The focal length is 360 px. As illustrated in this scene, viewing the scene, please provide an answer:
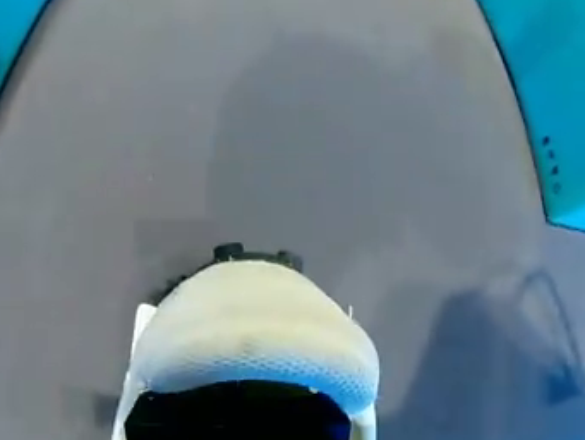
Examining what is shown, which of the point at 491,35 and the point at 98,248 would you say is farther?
the point at 491,35

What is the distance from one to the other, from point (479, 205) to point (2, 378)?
0.30 meters

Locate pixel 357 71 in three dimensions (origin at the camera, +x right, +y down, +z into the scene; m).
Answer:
(0.047, -0.100, 0.230)

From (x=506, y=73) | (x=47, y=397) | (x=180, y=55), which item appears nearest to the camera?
(x=47, y=397)

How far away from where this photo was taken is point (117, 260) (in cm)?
16.0

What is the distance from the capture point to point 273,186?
0.19m

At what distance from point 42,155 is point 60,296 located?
8.0cm

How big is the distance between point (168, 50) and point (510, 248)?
0.26 meters

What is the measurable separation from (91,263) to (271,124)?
12.4 cm

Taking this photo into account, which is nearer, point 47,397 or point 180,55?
point 47,397

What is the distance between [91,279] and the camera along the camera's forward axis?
0.15 meters

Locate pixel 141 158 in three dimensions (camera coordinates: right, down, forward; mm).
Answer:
(-79, -33, 177)

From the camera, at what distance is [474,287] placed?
206 millimetres

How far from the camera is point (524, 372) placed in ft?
0.66

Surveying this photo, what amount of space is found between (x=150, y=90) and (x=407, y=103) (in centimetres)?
16.8

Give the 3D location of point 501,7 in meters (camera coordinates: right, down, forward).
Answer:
(0.224, -0.214, 0.279)

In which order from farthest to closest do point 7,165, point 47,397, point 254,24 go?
point 254,24 → point 7,165 → point 47,397

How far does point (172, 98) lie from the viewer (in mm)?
191

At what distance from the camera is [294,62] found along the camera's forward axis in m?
0.22

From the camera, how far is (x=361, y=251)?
19.3 centimetres

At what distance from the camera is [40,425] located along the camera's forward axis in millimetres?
126

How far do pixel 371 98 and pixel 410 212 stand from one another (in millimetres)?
78
